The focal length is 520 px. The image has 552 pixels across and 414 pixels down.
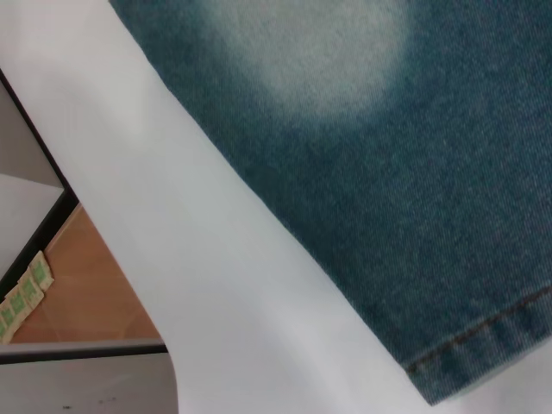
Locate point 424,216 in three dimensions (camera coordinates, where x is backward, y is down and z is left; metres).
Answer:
(-0.223, 0.003, -0.061)

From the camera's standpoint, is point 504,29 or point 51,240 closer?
point 504,29

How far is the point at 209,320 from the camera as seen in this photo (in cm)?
27.2

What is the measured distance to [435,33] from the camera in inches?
9.24

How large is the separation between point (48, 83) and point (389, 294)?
29.2 centimetres

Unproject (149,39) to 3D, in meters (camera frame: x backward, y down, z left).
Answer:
(-0.328, -0.105, 0.082)

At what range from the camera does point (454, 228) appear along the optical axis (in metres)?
0.215

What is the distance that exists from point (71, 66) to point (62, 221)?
1234mm

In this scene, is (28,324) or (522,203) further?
(28,324)

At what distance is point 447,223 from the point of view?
21.7 cm

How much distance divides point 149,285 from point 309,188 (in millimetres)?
112

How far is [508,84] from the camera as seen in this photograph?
21.5 cm

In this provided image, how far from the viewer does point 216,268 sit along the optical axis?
27.5 cm

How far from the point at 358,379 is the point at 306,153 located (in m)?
0.108

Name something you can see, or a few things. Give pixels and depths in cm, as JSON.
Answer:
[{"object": "brown floor", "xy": [95, 285], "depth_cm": 139.2}, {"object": "leg hem", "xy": [483, 332], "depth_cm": 20.3}]

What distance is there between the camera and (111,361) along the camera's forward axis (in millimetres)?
606

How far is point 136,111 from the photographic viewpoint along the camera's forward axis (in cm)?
32.6

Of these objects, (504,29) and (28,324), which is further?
(28,324)
